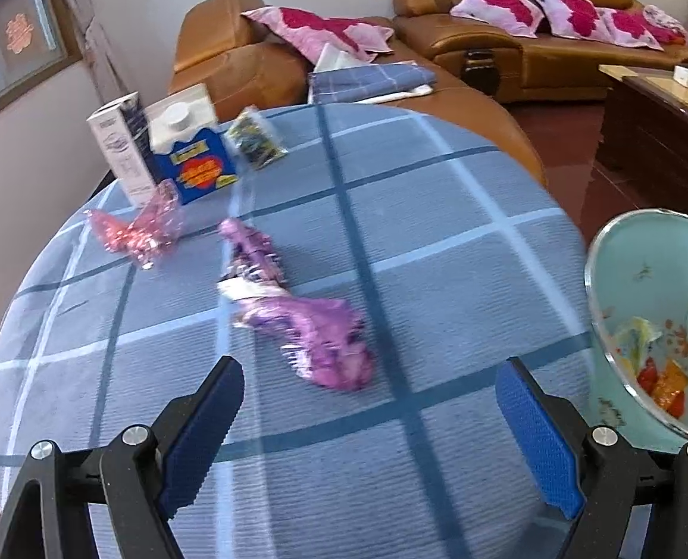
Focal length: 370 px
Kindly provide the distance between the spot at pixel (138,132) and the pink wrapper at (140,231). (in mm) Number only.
115
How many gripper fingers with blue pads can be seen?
Two
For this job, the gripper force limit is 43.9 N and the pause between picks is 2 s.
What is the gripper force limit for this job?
43.9 N
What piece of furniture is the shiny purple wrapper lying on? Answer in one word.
Table
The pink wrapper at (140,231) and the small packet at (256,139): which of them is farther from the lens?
small packet
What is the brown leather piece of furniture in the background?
A sofa
